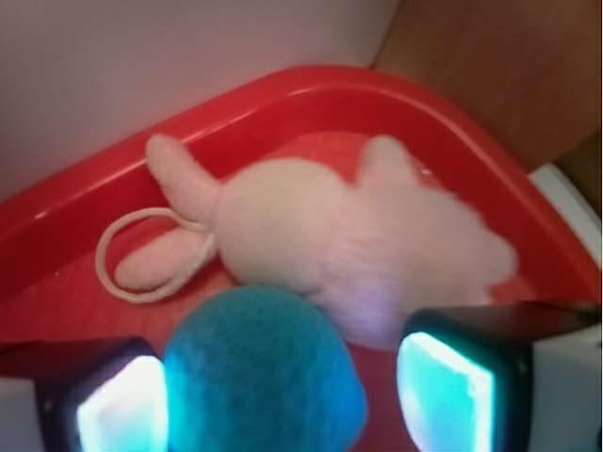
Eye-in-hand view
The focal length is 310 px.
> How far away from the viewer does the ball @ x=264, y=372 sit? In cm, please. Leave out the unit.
5.2
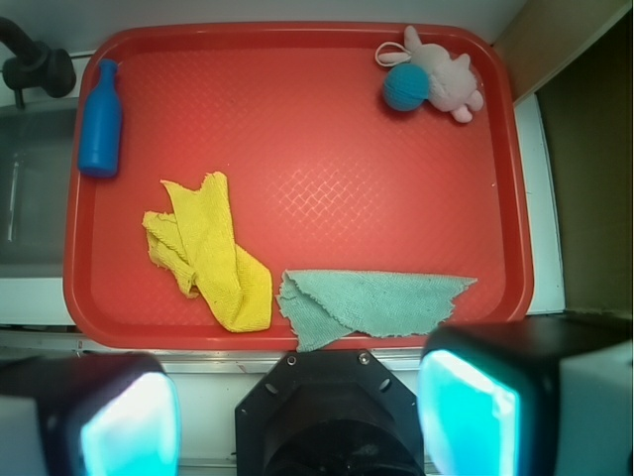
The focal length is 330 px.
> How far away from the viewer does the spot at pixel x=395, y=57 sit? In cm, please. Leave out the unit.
30.7
